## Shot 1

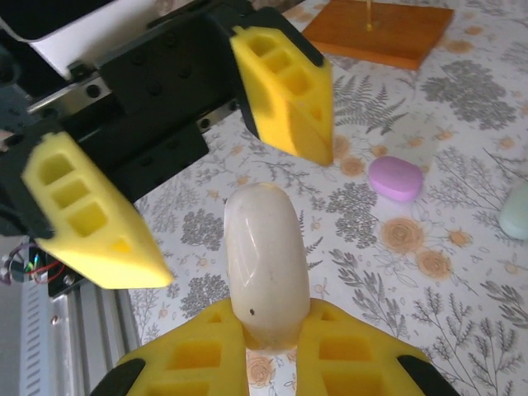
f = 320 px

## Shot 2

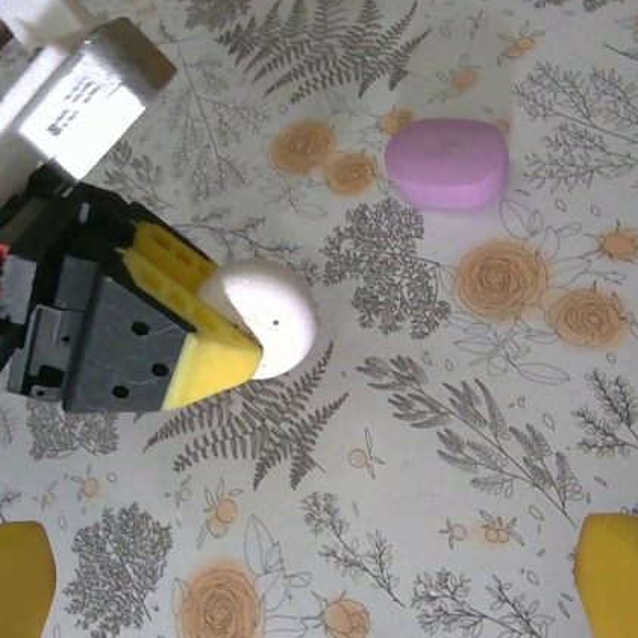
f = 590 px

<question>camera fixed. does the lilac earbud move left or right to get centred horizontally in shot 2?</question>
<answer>Left</answer>
